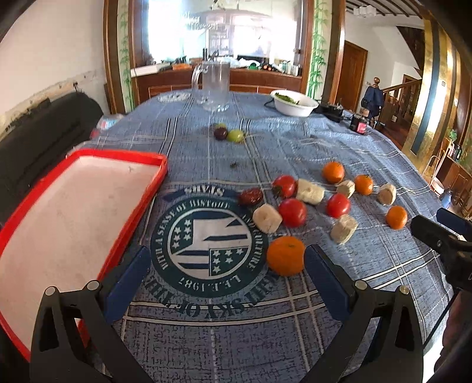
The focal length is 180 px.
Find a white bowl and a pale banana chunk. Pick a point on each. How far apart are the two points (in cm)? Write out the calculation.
White bowl: at (292, 110), depth ≈ 44.8 cm
Pale banana chunk: at (268, 220), depth ≈ 17.3 cm
Difference across the image ≈ 29.4 cm
Depth difference = 44.8 − 17.3 = 27.5 cm
Distance = √(difference across the image² + depth difference²) = √(29.4² + 27.5²) = 40.3 cm
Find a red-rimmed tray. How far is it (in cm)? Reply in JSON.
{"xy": [84, 245], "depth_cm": 14.3}
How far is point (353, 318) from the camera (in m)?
0.04
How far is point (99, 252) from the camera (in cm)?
14.2
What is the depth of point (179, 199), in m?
0.21
